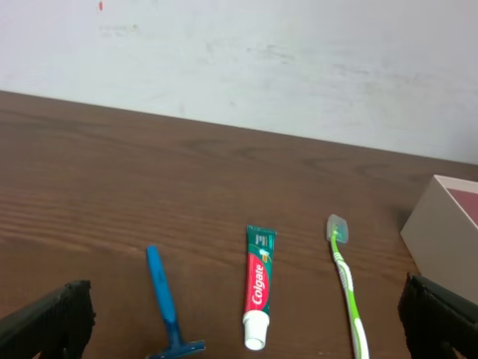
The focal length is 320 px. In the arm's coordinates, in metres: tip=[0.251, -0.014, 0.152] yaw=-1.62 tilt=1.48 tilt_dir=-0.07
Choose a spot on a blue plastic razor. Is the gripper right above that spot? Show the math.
Blue plastic razor: pixel (165, 302)
Going straight down, the gripper lands: below the picture
Error right in the picture ≈ -0.030 m
Error up in the picture ≈ 0.109 m
Picture right, in the arm's axes = (cos(yaw), sin(yaw)) = (cos(-1.62), sin(-1.62)) = (-0.049, -0.999)
Picture up, in the arm's axes = (-sin(yaw), cos(yaw)) = (0.999, -0.049)
Move = error right × picture right + error up × picture up = -0.030 × (-0.049, -0.999) + 0.109 × (0.999, -0.049) = (0.110, 0.025) m
New position = tip + move = (0.251, -0.014) + (0.110, 0.025) = (0.361, 0.011) m
Distance to move = √(0.110² + 0.025²) = 0.113 m
Lined up (within 0.02 m)? 0.113 ≥ 0.02, so no
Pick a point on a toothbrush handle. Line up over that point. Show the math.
Toothbrush handle: pixel (345, 278)
Going straight down, the gripper lands: below the picture
Error right in the picture ≈ 0.138 m
Error up in the picture ≈ 0.161 m
Picture right, in the arm's axes = (cos(yaw), sin(yaw)) = (cos(-1.62), sin(-1.62)) = (-0.049, -0.999)
Picture up, in the arm's axes = (-sin(yaw), cos(yaw)) = (0.999, -0.049)
Move = error right × picture right + error up × picture up = 0.138 × (-0.049, -0.999) + 0.161 × (0.999, -0.049) = (0.154, -0.146) m
New position = tip + move = (0.251, -0.014) + (0.154, -0.146) = (0.405, -0.160) m
Distance to move = √(0.154² + (-0.146)²) = 0.212 m
Already lined up (within 0.02 m)? 0.212 ≥ 0.02, so no
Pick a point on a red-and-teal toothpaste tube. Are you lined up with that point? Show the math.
Red-and-teal toothpaste tube: pixel (261, 235)
Going straight down, the gripper lands: below the picture
Error right in the picture ≈ 0.054 m
Error up in the picture ≈ 0.205 m
Picture right, in the arm's axes = (cos(yaw), sin(yaw)) = (cos(-1.62), sin(-1.62)) = (-0.049, -0.999)
Picture up, in the arm's axes = (-sin(yaw), cos(yaw)) = (0.999, -0.049)
Move = error right × picture right + error up × picture up = 0.054 × (-0.049, -0.999) + 0.205 × (0.999, -0.049) = (0.202, -0.064) m
New position = tip + move = (0.251, -0.014) + (0.202, -0.064) = (0.453, -0.078) m
Distance to move = √(0.202² + (-0.064)²) = 0.212 m
Lined up (within 0.02 m)? 0.212 ≥ 0.02, so no
